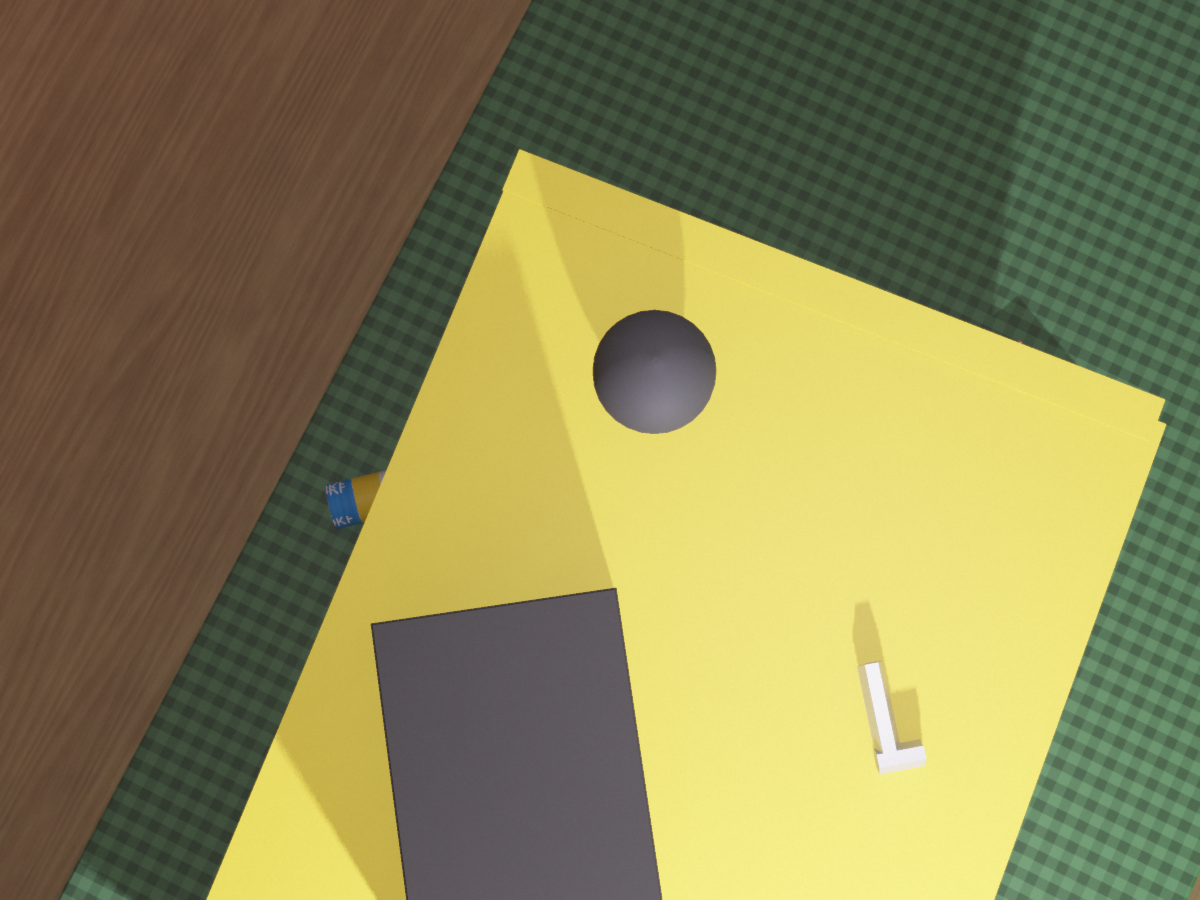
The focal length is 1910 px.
The distance from the camera to the ball seen at x=654, y=371 comes out to 656mm.
The distance from the camera to pixel x=295, y=431 comes out to 1709mm.
The distance from the camera to the hex key seen at x=885, y=723 comes out to 675mm.
The distance from the camera to pixel x=348, y=511 comes out to 1067mm.
The distance from the camera to pixel x=998, y=206 comes out to 1116mm.
The distance from the camera to pixel x=348, y=63 comes out to 1757mm.
A string stretched from the hex key seen at x=885, y=723 to pixel x=348, y=63 would measure 1220mm.
